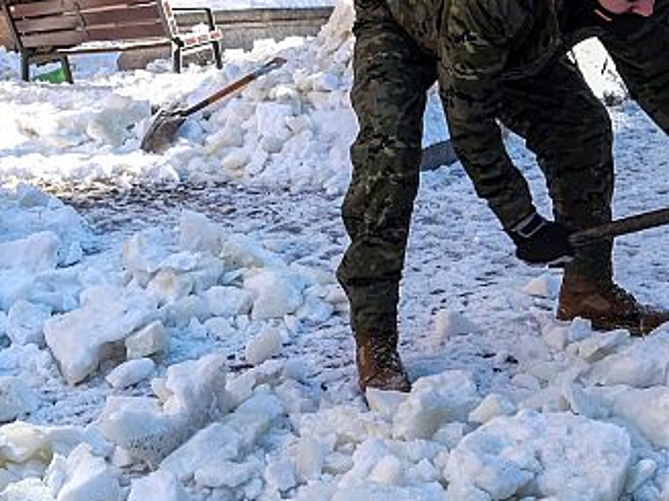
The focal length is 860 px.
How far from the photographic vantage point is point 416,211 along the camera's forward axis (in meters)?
4.14

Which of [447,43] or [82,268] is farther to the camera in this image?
[82,268]

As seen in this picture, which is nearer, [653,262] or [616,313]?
[616,313]

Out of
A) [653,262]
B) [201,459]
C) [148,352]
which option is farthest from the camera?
[653,262]

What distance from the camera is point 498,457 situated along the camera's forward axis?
1.85 meters

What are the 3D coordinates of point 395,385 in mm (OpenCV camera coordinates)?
(162, 362, 2345)

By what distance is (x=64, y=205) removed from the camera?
427 centimetres

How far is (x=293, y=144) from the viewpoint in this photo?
16.9 ft

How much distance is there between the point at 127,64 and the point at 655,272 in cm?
805

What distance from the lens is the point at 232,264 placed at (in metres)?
3.33

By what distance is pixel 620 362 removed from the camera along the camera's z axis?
2.29m

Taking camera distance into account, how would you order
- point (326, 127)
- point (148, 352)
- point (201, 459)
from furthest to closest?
point (326, 127) → point (148, 352) → point (201, 459)

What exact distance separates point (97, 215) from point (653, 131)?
347cm

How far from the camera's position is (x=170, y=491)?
1855 mm

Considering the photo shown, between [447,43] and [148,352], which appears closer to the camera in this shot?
[447,43]

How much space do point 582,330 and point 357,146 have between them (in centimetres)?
88

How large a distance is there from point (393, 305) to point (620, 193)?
2.22m

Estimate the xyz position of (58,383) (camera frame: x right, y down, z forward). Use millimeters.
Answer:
(-834, 399, 2556)

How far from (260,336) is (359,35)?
95 cm

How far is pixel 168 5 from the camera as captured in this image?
8.60 metres

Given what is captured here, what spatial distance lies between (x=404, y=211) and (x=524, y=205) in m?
0.34

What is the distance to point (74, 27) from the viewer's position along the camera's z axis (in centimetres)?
877

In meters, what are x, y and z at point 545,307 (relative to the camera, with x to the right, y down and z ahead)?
(0.69, 0.19, 2.89)
